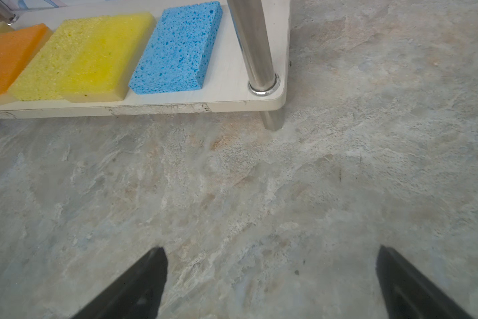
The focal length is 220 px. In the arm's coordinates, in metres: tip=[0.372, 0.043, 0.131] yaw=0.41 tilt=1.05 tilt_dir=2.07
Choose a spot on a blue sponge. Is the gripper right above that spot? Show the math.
Blue sponge: at (173, 63)
Where the gripper would land: (290, 275)
Offset right in the picture ≈ -0.102 m
Offset up in the picture ≈ 0.171 m
Picture right, in the arm's axes = (cos(yaw), sin(yaw)) = (cos(0.41), sin(0.41)) = (0.917, 0.399)
Picture up, in the arm's axes = (-sin(yaw), cos(yaw)) = (-0.399, 0.917)
Move = offset right * picture right + offset up * picture up = -0.102 * (0.917, 0.399) + 0.171 * (-0.399, 0.917) = (-0.162, 0.116) m
Goal = tip + move = (0.372, 0.043) + (-0.162, 0.116) = (0.210, 0.159) m
Distance to move = sqrt((-0.162)^2 + 0.116^2) = 0.199 m
Lined up (within 0.02 m)? 0.199 >= 0.02, so no
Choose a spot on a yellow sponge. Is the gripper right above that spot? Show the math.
Yellow sponge: at (98, 75)
Where the gripper would land: (290, 275)
Offset right in the picture ≈ -0.182 m
Offset up in the picture ≈ 0.164 m
Picture right, in the arm's axes = (cos(yaw), sin(yaw)) = (cos(0.41), sin(0.41)) = (0.917, 0.399)
Picture up, in the arm's axes = (-sin(yaw), cos(yaw)) = (-0.399, 0.917)
Move = offset right * picture right + offset up * picture up = -0.182 * (0.917, 0.399) + 0.164 * (-0.399, 0.917) = (-0.232, 0.078) m
Goal = tip + move = (0.372, 0.043) + (-0.232, 0.078) = (0.140, 0.121) m
Distance to move = sqrt((-0.232)^2 + 0.078^2) = 0.245 m
Lined up (within 0.02 m)? 0.245 >= 0.02, so no
